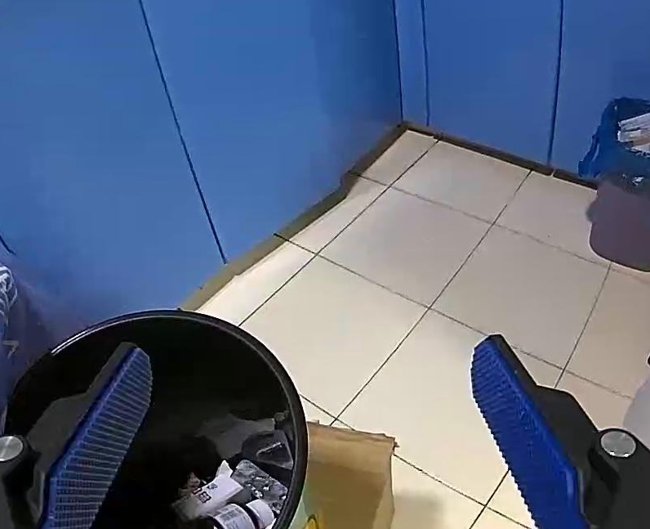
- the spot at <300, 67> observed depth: 1.010 m
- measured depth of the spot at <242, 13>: 0.836 m
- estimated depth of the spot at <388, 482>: 0.535 m
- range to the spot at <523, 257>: 1.054 m
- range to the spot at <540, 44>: 1.007 m
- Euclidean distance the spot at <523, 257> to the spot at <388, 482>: 0.687 m
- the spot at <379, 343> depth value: 0.945 m
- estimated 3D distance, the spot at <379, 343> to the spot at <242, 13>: 0.672 m
